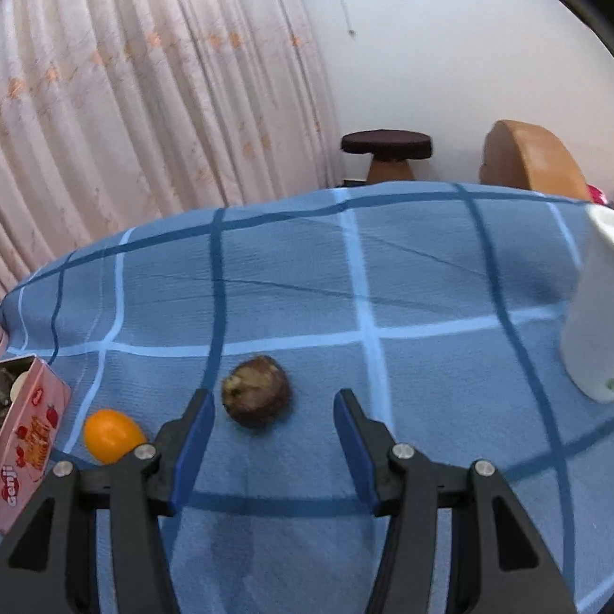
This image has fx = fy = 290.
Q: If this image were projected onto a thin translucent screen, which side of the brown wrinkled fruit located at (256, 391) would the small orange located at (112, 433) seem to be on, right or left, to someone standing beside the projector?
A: Left.
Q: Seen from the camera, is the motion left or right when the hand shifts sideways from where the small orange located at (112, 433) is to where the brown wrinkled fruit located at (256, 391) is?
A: Right.
